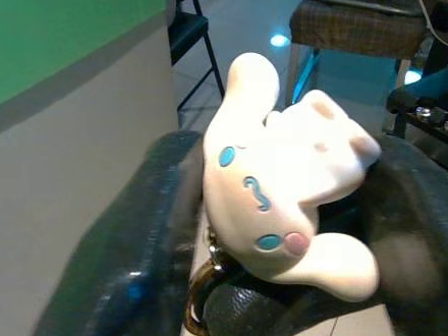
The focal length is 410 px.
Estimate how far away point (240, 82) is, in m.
0.103
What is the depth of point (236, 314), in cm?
10.6
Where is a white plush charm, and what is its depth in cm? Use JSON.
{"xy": [276, 165], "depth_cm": 8.4}
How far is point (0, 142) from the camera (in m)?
0.614
